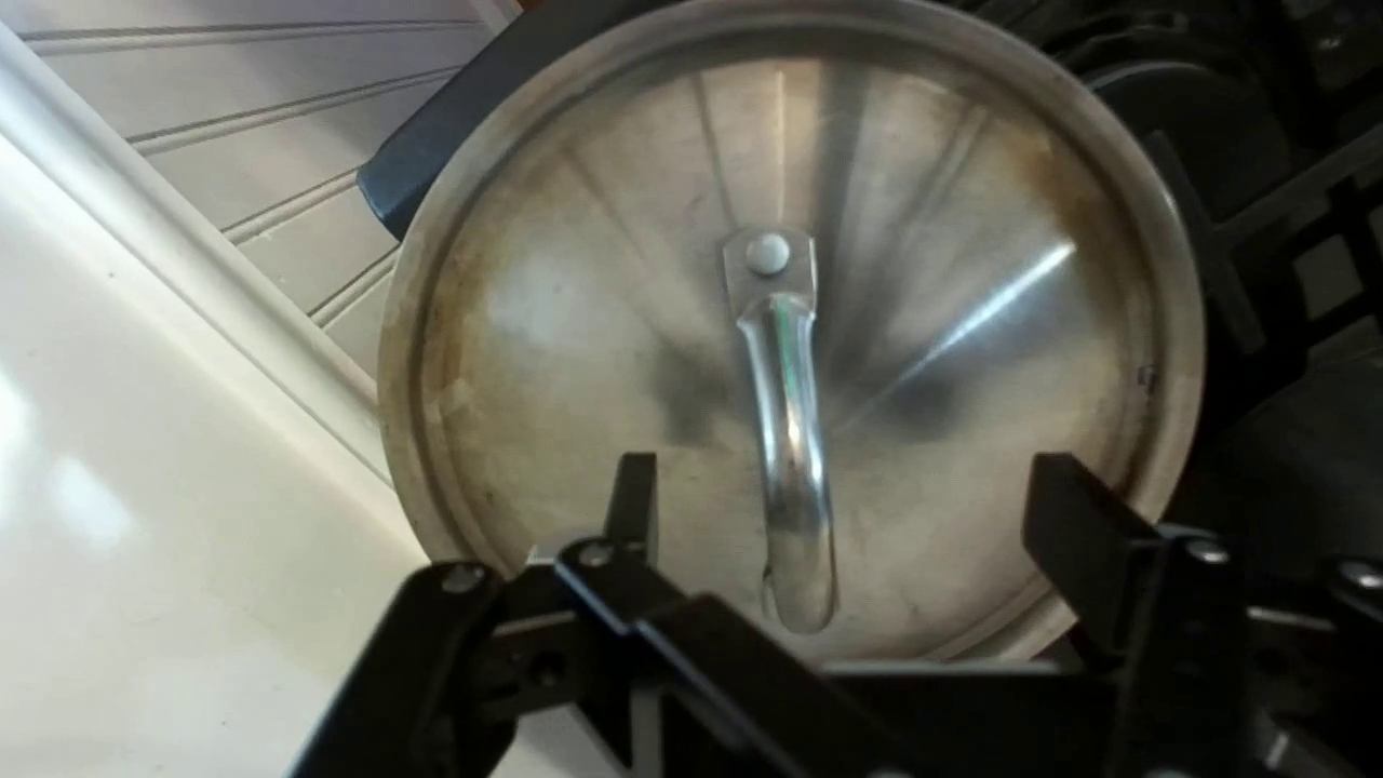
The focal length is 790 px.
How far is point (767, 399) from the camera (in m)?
0.150
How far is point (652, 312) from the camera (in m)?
0.178
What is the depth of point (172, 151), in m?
0.316
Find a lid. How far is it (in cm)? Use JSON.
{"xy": [857, 125], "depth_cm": 16.4}
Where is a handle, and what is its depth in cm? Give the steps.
Pixel: (770, 252)
Edge pixels: (767, 228), (800, 632)
Apparent size = sqrt((800 - 767)^2 + (632 - 228)^2) = 405 px
Physical size ≈ 8.3 cm
Depth = focal length * physical size / apparent size = 790 * 8.3 / 405 = 16.2 cm
